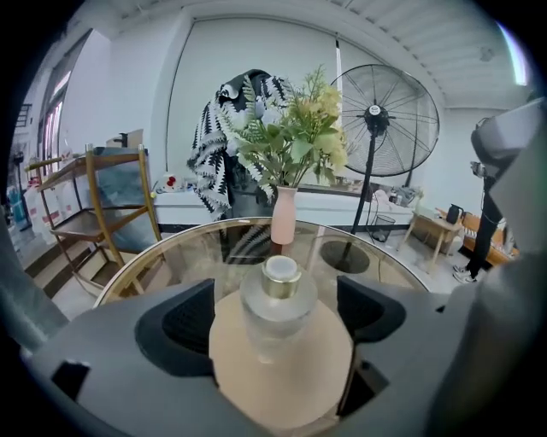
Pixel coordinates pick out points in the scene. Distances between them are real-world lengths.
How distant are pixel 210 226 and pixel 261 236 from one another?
151 millimetres

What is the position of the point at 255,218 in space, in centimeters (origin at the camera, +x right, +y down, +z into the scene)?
(-6.6, 0.1, 43.2)

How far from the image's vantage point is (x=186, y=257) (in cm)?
23.8

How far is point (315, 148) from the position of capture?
0.571 ft

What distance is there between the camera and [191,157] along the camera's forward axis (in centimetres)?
54.2

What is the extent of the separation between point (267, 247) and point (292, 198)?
0.410 ft

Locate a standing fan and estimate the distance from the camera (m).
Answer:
[374,120], 0.549 m

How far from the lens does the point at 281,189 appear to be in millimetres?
260

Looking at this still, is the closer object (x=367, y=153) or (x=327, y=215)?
(x=367, y=153)

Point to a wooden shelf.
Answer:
(93, 206)

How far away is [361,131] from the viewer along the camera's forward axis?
63.6cm

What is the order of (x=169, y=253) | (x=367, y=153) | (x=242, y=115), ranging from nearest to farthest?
1. (x=242, y=115)
2. (x=169, y=253)
3. (x=367, y=153)

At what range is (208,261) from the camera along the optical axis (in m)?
0.239

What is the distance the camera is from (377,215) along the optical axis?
52.99 inches

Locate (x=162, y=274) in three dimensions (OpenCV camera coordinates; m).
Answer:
(-0.211, 0.106, 0.185)

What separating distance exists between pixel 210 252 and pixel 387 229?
5.853ft

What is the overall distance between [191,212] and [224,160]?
2.437 feet

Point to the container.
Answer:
(279,298)

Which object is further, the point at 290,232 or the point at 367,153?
the point at 367,153

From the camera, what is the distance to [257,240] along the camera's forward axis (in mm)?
320
